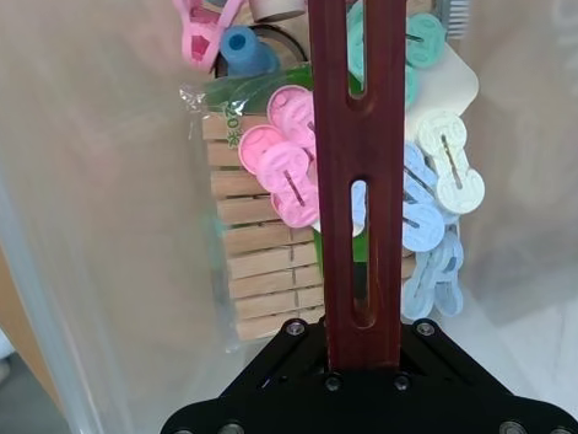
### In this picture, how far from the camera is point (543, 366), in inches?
approx. 14.4 in

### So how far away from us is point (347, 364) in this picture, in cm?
approx. 13.0 cm

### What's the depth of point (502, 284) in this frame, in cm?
approx. 37.3 cm

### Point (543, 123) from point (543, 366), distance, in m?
approx. 0.190 m

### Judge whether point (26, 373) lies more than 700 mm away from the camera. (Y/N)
Y

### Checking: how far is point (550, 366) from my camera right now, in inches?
approx. 14.4 in

